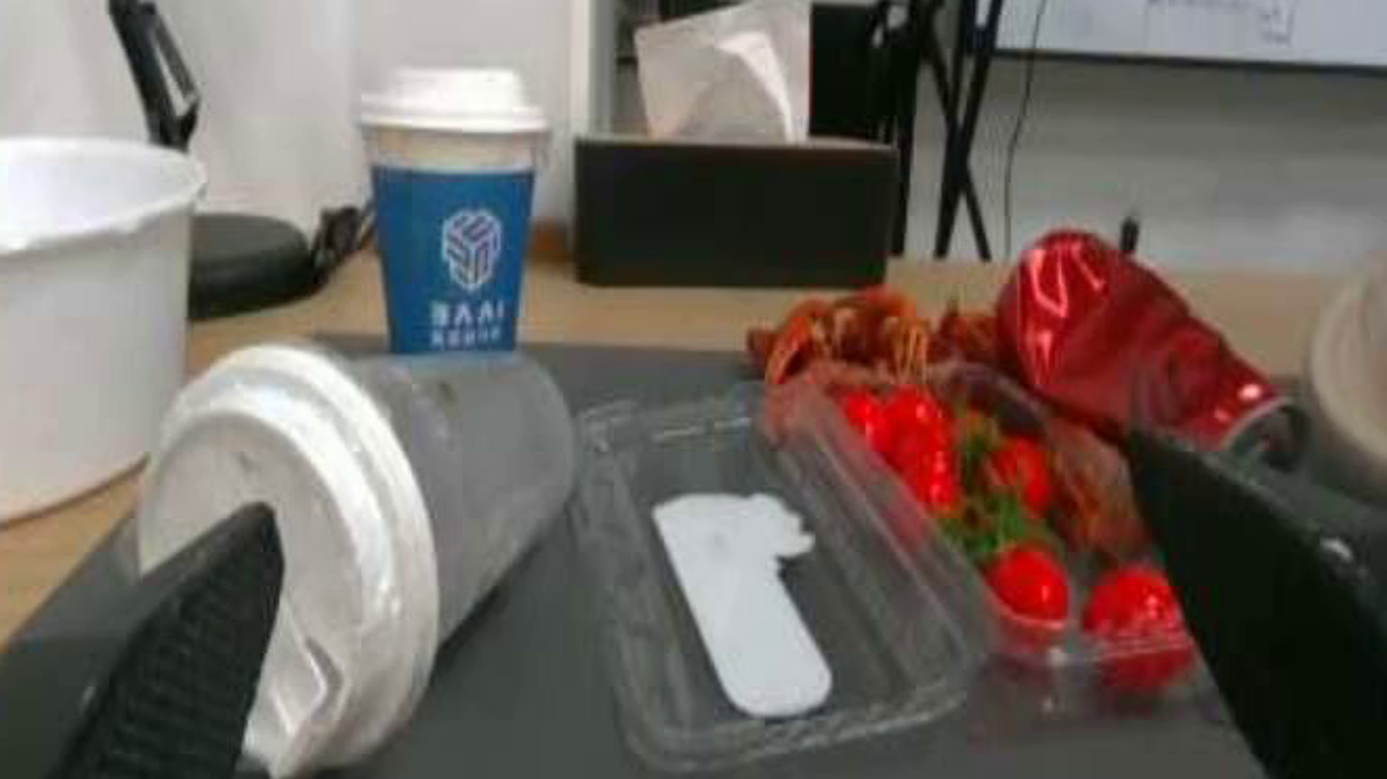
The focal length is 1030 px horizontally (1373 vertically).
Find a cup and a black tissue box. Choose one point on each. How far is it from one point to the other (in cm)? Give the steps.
Cup: pixel (457, 141), depth ≈ 43.2 cm
Black tissue box: pixel (665, 208), depth ≈ 71.5 cm
Gap in the image plane ≈ 10.4 cm
Depth gap = 71.5 - 43.2 = 28.3 cm
Distance = √(gap in the image plane² + depth gap²) = √(10.4² + 28.3²) = 30.2 cm
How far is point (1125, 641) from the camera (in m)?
0.298
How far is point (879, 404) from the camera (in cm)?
45.8
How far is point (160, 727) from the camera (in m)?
0.089
